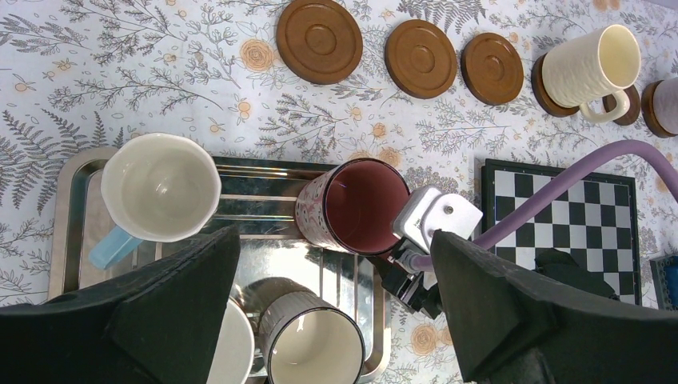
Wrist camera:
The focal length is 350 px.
[request] Before grasping the pink patterned cup at 352,202, does the gripper need to go left? Reply YES or NO.
[reply] NO
[request] The light blue cup at 161,183, left of the hand or right of it?
[reply] left
[request] How far would the fingers have to move in a straight line to touch the metal tray at 262,183?
[reply] 25.9 cm
[request] How far in front of the tool tip does the light blue cup at 161,183 sit along the gripper's axis, ignoring sideways offset?
[reply] 15.3 cm
[request] How much distance separates the camera from the pink patterned cup at 352,202?
[reply] 40.7 cm
